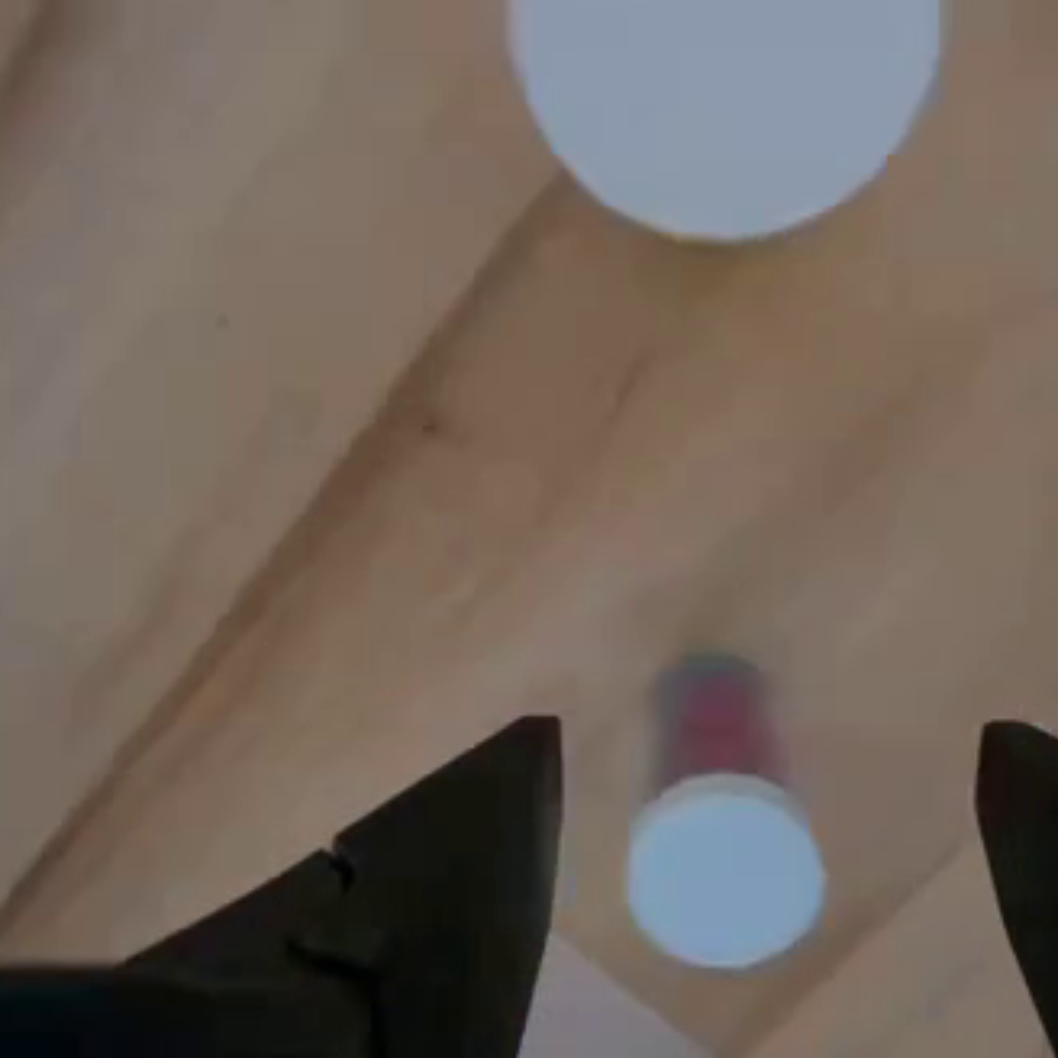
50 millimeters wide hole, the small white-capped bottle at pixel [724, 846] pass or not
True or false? True.
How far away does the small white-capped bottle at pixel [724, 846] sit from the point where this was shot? I'd say 136 millimeters.
